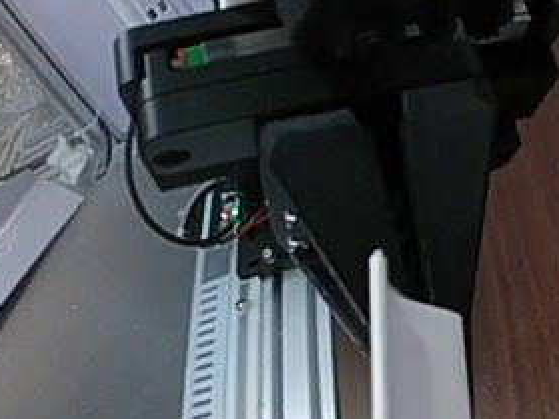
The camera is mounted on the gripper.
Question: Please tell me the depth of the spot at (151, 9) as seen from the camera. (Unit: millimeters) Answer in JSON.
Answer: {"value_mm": 478}

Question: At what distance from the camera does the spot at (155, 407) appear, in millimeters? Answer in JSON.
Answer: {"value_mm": 527}

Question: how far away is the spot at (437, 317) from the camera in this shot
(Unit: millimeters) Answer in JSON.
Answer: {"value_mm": 119}

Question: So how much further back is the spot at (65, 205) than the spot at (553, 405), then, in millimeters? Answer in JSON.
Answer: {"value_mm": 440}

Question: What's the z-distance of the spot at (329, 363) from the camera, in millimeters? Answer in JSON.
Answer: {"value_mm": 468}

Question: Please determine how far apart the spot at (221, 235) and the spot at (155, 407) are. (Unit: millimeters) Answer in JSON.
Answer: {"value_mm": 168}

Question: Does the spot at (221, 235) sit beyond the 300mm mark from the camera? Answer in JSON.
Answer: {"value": true}

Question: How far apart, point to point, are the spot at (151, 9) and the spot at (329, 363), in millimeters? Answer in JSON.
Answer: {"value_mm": 284}

